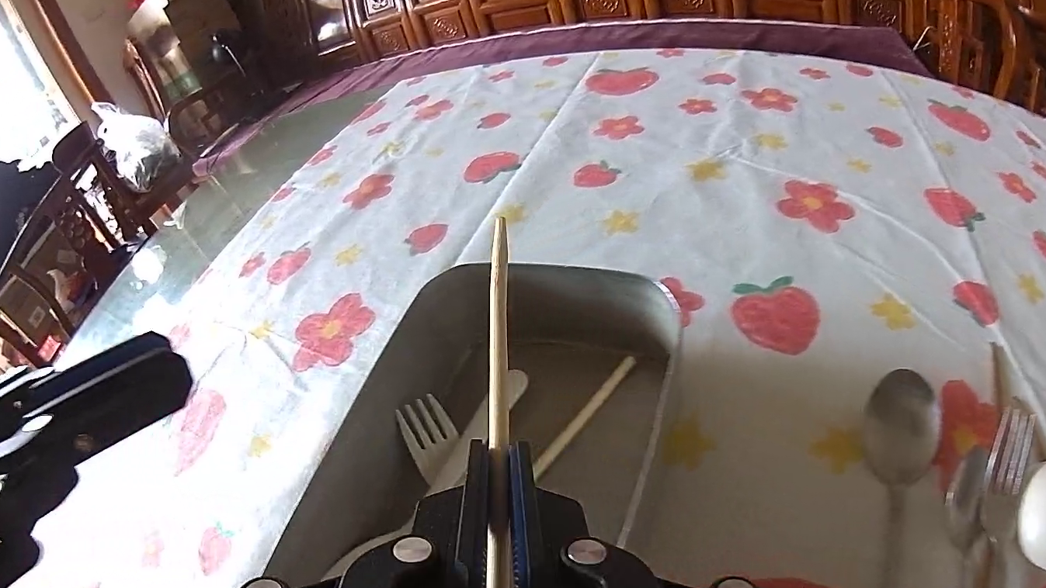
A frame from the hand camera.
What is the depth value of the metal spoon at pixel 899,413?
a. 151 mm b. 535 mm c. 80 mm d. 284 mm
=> a
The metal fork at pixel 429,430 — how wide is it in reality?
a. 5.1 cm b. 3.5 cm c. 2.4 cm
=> c
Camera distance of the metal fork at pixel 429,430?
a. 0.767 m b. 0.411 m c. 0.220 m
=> c
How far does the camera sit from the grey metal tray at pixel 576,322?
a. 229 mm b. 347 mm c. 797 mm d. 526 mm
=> a
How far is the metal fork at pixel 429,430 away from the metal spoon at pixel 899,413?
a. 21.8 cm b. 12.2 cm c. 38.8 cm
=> a
